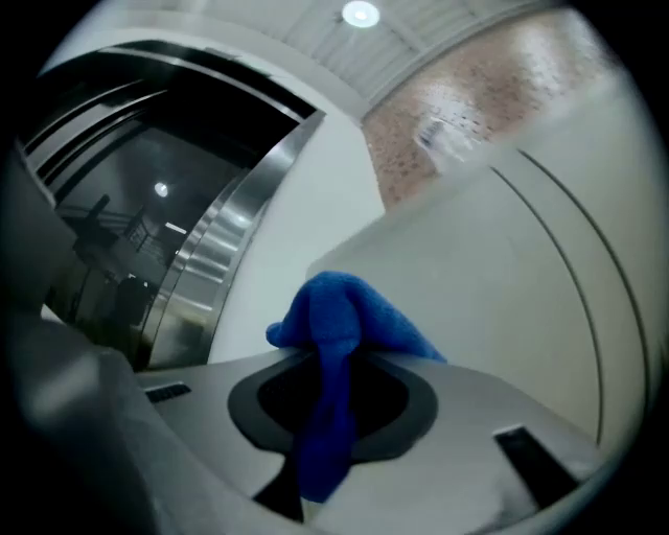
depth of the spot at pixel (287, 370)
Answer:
Around 64 millimetres.
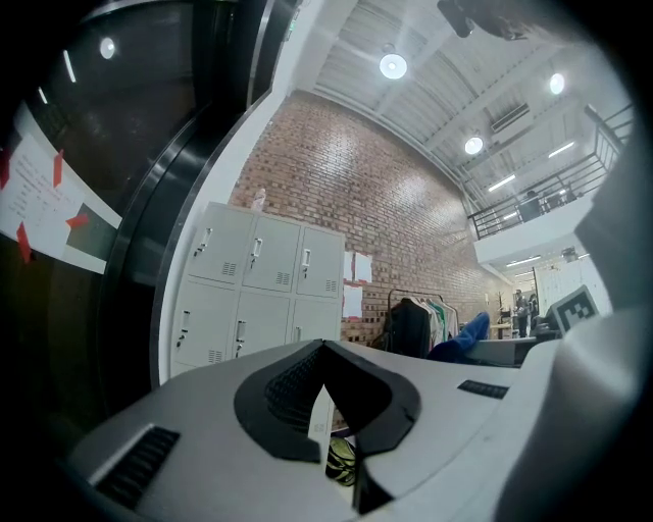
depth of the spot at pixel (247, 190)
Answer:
Around 1285 millimetres.
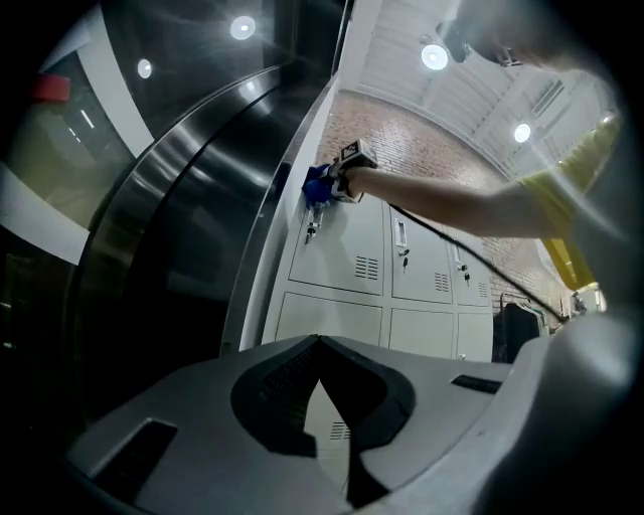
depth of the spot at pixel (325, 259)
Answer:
Around 405 millimetres.
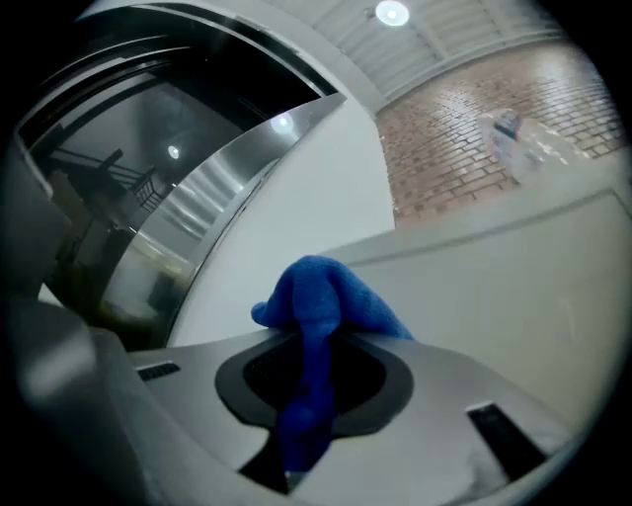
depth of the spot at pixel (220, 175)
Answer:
Around 155 millimetres.
